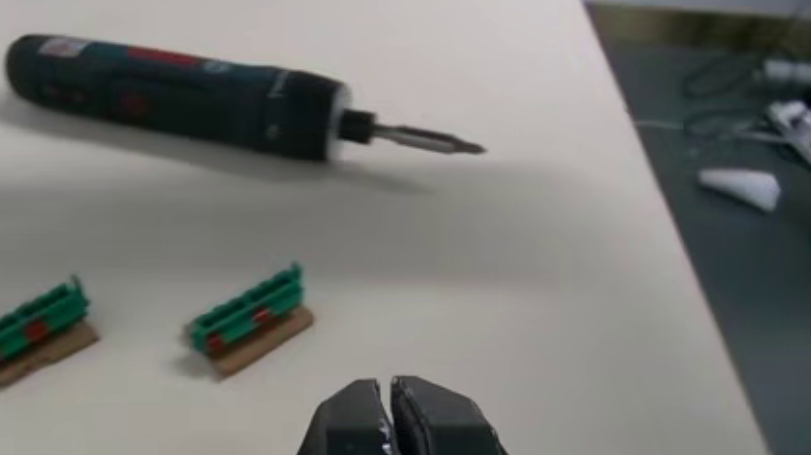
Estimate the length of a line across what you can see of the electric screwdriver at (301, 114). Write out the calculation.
Real size ~ 23.8 cm
Endpoints: (7, 66), (477, 144)
Size in pixels = sqrt((477 - 7)**2 + (144 - 66)**2) = 476 px
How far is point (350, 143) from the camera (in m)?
0.383
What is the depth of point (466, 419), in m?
0.078
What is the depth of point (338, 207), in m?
0.349
